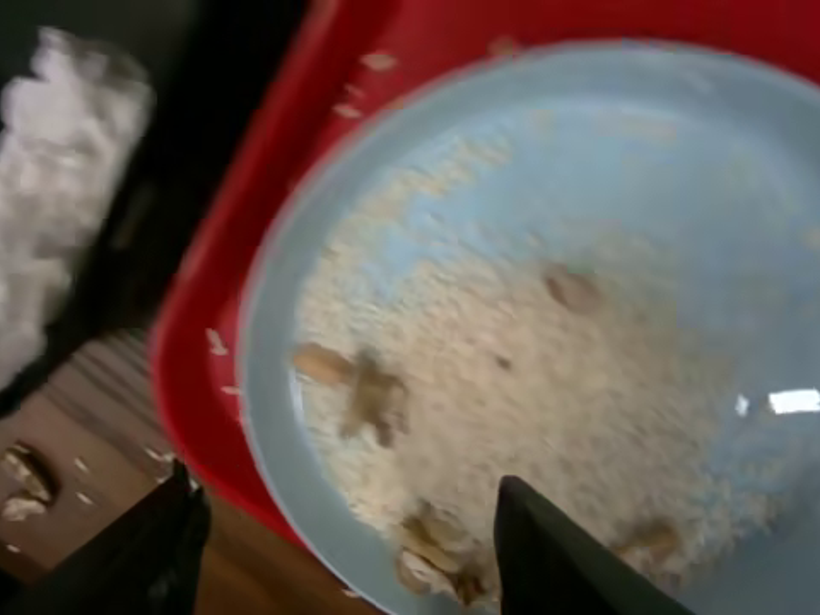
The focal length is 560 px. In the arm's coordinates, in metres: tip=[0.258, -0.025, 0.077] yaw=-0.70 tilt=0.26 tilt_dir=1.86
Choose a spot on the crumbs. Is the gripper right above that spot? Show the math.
Crumbs: at (520, 393)
Spot straight below the gripper: (403, 343)
Error right in the picture ≈ 0.035 m
Error up in the picture ≈ -0.012 m
Picture right, in the arm's axes = (cos(yaw), sin(yaw)) = (cos(-0.70), sin(-0.70)) = (0.765, -0.644)
Picture up, in the arm's axes = (-sin(yaw), cos(yaw)) = (0.644, 0.765)
Move = error right * picture right + error up * picture up = 0.035 * (0.765, -0.644) + (-0.012) * (0.644, 0.765) = (0.019, -0.032) m
New position = tip + move = (0.258, -0.025) + (0.019, -0.032) = (0.277, -0.057) m
Length of the move = sqrt(0.019^2 + (-0.032)^2) = 0.037 m
Lined up (within 0.02 m)? 0.037 >= 0.02, so no
